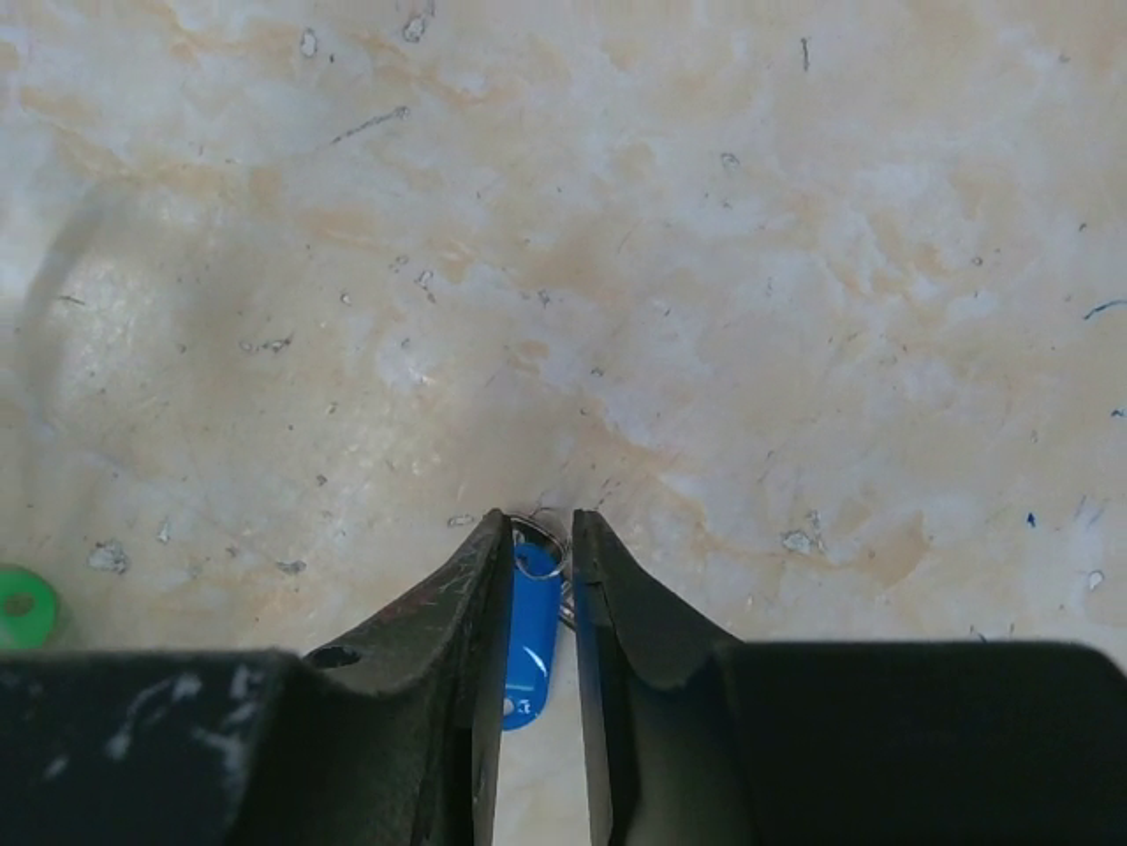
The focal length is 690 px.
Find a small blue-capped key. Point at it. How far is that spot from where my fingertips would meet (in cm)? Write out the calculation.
Where the fingertips would meet: at (546, 522), depth ≈ 14.9 cm
Small blue-capped key: at (537, 582), depth ≈ 16.8 cm
Forward = object depth − fingertip depth = 16.8 − 14.9 = 1.9 cm
Right of the fingertips ≈ -0.2 cm
Down from the fingertips ≈ 1.7 cm
Distance = √(forward² + right² + down²) = √(1.9² + (-0.2)² + 1.7²) = 2.6 cm
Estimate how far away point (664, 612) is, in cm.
8.8
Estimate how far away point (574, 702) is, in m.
0.178
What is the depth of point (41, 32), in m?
0.151
